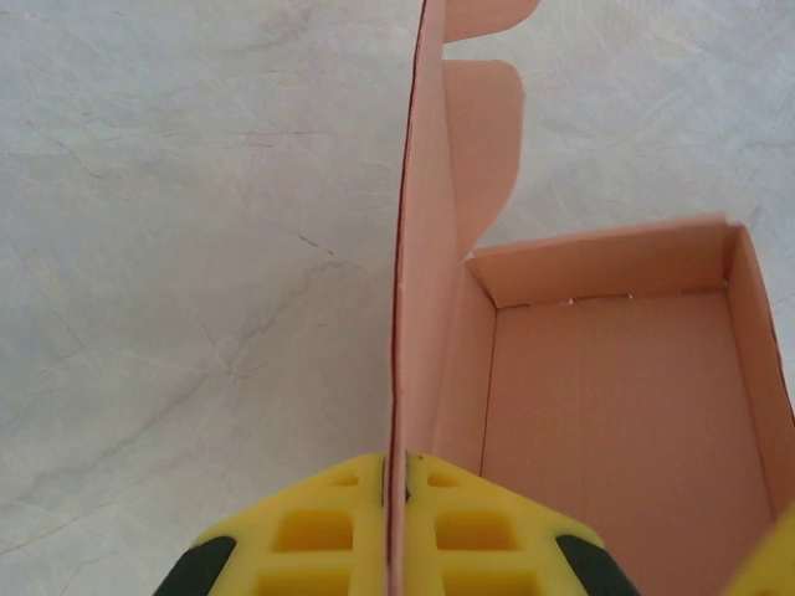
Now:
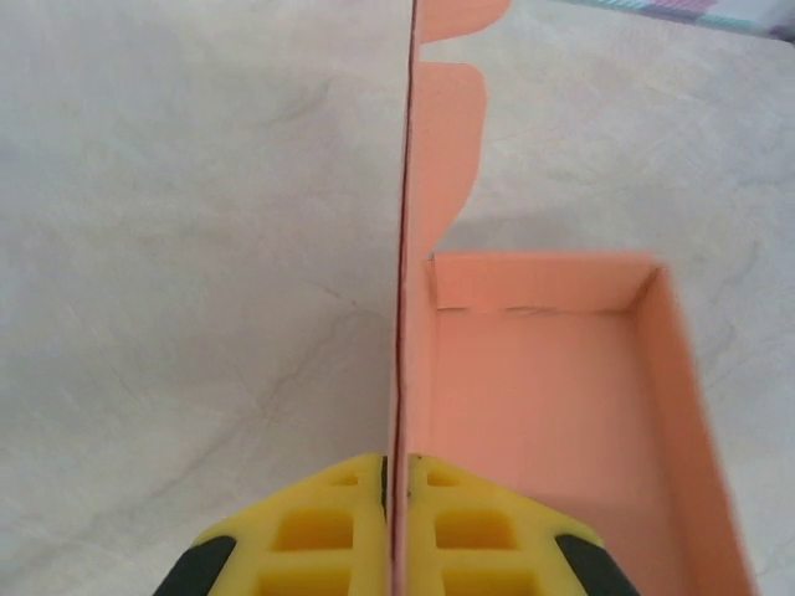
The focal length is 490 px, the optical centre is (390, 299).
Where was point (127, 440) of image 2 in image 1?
[74, 394]
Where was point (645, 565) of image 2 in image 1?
[630, 536]
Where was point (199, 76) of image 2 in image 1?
out of view
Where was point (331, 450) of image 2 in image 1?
[302, 409]
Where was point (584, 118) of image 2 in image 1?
[588, 66]
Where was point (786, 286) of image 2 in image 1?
[785, 254]
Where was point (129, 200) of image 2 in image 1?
[80, 128]
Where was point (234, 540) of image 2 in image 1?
on the gripper
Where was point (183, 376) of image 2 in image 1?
[139, 326]
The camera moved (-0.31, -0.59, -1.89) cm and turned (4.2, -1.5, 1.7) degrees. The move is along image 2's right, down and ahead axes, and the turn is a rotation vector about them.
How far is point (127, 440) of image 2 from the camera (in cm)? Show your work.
Match in image 1: (74, 394)
Lens distortion: small
With the camera's turn undone = (74, 394) rotated by (-4.2, 1.5, -1.7) degrees = (90, 439)
Shift in x = 90 - 127 = -37 px
Pixels from centre = 90 - 390 = -300 px
Depth = (focal length * move right - pixels from centre * move ahead) / shift = (490 * (-0.31) - (-300) * (-1.89)) / (-37) = (-151.9 - 567) / (-37) = -718.9 / (-37) = 19.4 cm
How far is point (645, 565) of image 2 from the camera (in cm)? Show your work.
Match in image 1: (630, 536)
Lens distortion: small
With the camera's turn undone = (630, 536) rotated by (-4.2, 1.5, -1.7) degrees = (664, 578)
Shift in x = 664 - 645 = 19 px
Pixels from centre = 664 - 390 = 274 px
Depth = (focal length * move right - pixels from centre * move ahead) / shift = (490 * (-0.31) - 274 * (-1.89)) / 19 = (-151.9 - (-517.86)) / 19 = 365.96 / 19 = 19.3 cm
